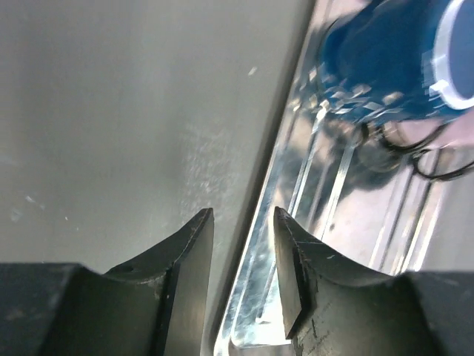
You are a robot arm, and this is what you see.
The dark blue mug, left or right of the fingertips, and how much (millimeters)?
Right 93mm.
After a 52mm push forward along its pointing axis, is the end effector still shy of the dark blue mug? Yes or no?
Yes.
